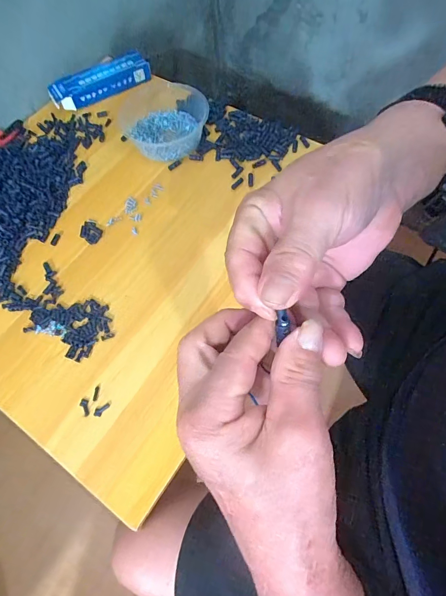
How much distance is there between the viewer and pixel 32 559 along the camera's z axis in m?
0.811

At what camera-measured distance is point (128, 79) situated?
2.101 ft

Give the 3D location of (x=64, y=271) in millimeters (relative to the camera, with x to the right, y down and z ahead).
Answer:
(-226, -38, 510)

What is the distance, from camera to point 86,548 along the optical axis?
793mm

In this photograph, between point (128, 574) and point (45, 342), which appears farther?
point (45, 342)

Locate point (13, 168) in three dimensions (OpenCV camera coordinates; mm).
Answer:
(-337, -207, 576)

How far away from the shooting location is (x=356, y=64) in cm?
79.3

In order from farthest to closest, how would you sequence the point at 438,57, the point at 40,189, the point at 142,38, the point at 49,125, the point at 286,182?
1. the point at 142,38
2. the point at 438,57
3. the point at 49,125
4. the point at 40,189
5. the point at 286,182

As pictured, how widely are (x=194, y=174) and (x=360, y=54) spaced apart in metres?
0.518

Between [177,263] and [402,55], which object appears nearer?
[177,263]

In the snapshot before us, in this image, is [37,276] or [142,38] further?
[142,38]

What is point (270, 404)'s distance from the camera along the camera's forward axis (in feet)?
0.564

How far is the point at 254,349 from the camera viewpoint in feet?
0.600

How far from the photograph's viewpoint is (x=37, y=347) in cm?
46.5

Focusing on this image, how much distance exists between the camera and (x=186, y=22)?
855 mm

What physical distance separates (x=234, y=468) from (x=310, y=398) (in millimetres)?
47

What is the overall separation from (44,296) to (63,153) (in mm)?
260

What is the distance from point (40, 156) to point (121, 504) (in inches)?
21.07

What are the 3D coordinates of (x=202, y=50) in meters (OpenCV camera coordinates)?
(-0.054, -0.633, 0.916)

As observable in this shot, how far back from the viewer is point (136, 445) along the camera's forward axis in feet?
1.364

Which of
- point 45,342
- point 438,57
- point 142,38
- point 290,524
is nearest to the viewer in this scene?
point 290,524

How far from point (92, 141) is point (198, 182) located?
20.8 cm

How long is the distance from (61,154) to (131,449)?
0.480 metres
